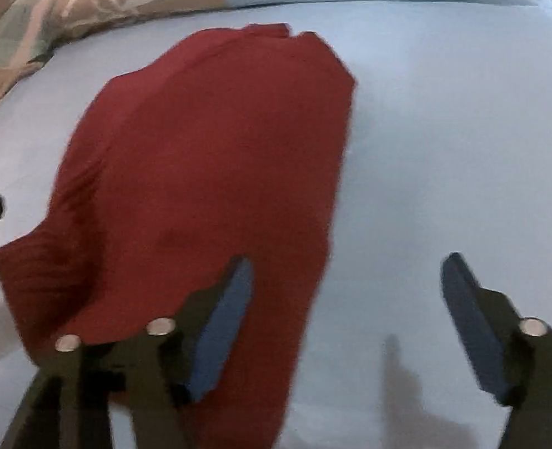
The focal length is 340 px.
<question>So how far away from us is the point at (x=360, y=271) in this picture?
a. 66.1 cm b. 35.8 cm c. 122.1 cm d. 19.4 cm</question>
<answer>d</answer>
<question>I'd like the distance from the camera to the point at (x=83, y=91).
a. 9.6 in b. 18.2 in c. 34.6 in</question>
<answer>b</answer>
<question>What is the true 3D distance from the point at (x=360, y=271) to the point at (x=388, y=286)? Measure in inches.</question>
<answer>0.7 in.</answer>
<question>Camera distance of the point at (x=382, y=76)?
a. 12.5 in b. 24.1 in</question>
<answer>a</answer>
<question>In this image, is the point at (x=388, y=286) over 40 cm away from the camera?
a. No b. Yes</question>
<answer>a</answer>
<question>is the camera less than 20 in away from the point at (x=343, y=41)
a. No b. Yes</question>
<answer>b</answer>
